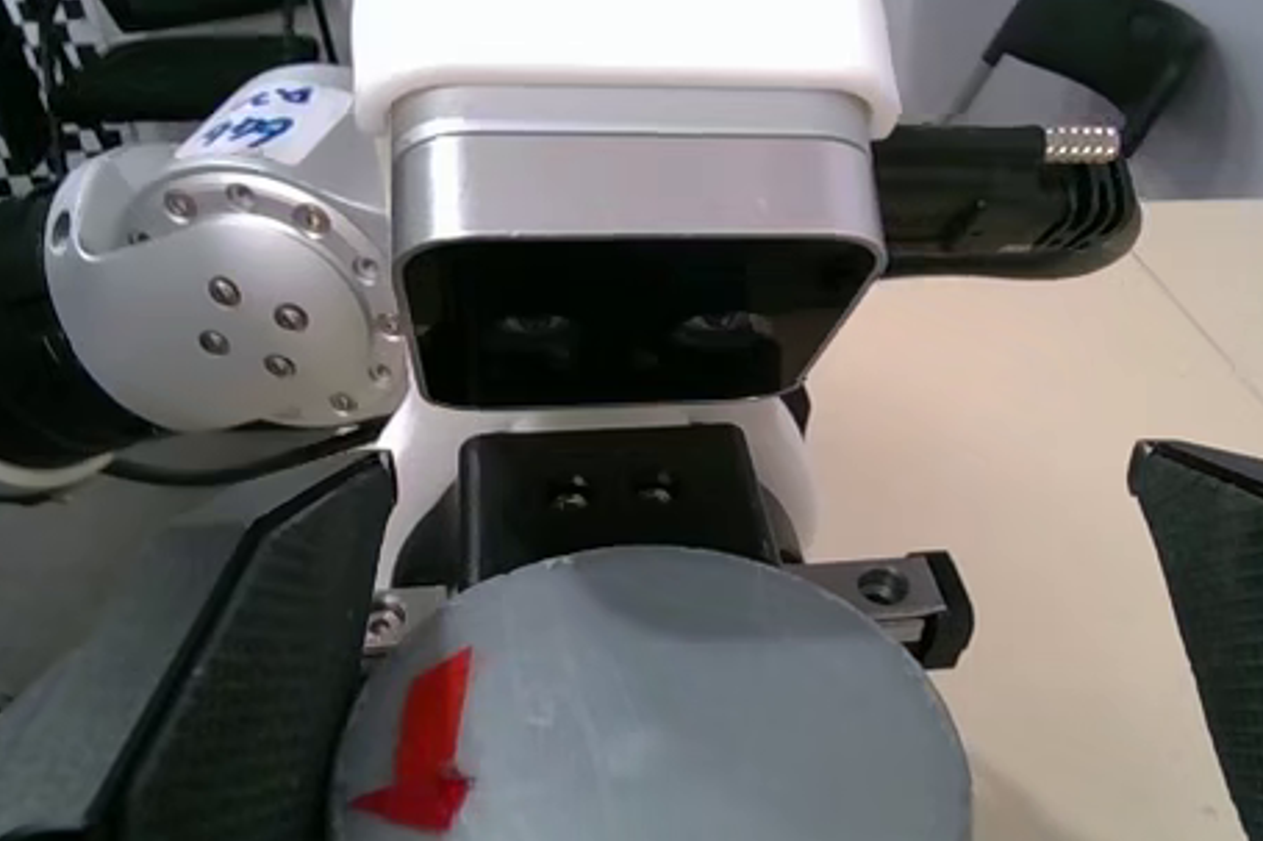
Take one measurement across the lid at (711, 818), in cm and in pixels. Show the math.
True span ≈ 4.5 cm
Endpoints: (331, 818), (972, 818)
Span in the image = 972 - 331 = 641 px
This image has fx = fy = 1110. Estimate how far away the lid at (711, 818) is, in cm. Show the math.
Depth = focal length × true span / span in the image = 1110 × 4.5 / 641 = 7.8 cm
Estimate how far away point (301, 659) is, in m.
0.076
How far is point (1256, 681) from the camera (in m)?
0.082
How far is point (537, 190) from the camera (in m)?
0.090
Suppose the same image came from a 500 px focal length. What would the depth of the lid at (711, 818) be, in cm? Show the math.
Depth = focal length × true span / span in the image = 500 × 4.5 / 641 = 3.5 cm
